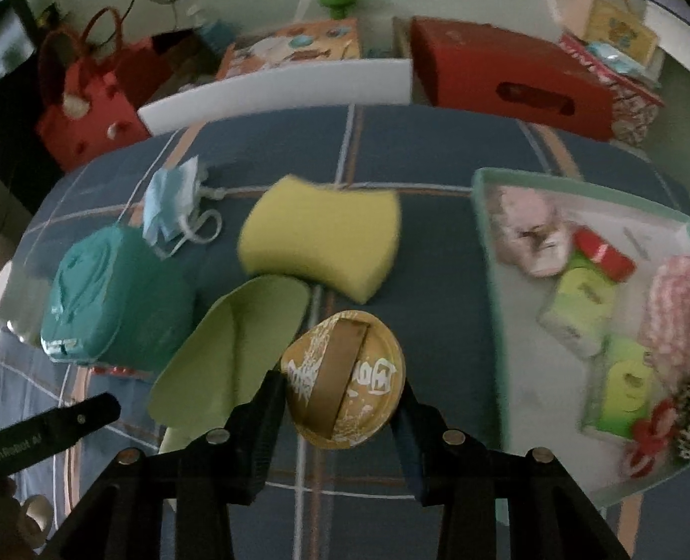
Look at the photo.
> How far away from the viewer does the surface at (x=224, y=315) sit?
roughly 0.172 meters
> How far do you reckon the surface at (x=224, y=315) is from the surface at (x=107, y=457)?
roughly 0.149 meters
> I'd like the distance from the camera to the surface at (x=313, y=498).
roughly 0.133 meters
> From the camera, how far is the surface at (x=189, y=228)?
roughly 0.206 meters
